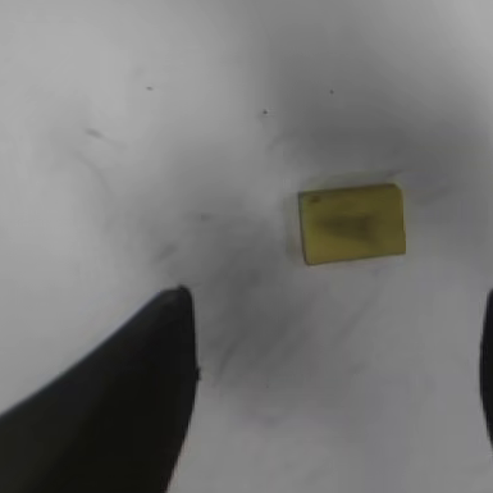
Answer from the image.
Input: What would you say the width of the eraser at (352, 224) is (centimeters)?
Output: 2.3 cm.
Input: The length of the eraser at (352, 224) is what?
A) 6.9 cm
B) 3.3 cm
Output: B
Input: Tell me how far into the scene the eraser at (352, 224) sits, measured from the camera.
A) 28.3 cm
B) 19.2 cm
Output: B
